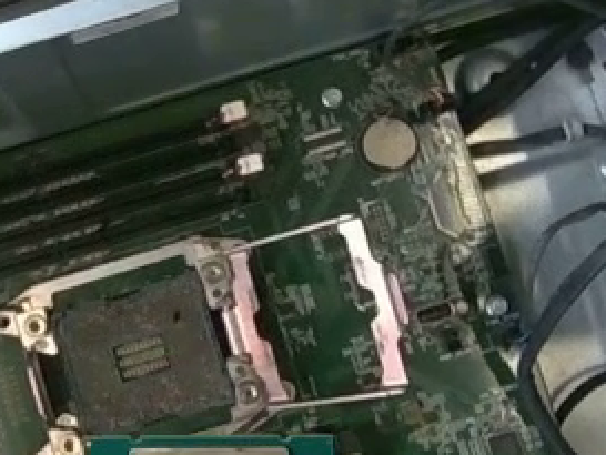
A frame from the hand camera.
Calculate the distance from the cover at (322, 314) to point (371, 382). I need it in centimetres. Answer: 3.2 centimetres
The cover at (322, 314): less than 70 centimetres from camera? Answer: yes
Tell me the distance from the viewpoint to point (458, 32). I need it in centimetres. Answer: 36.8 centimetres
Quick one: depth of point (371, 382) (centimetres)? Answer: 34.2 centimetres
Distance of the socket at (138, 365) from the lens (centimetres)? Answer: 32.7 centimetres
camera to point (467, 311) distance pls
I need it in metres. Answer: 0.349 metres
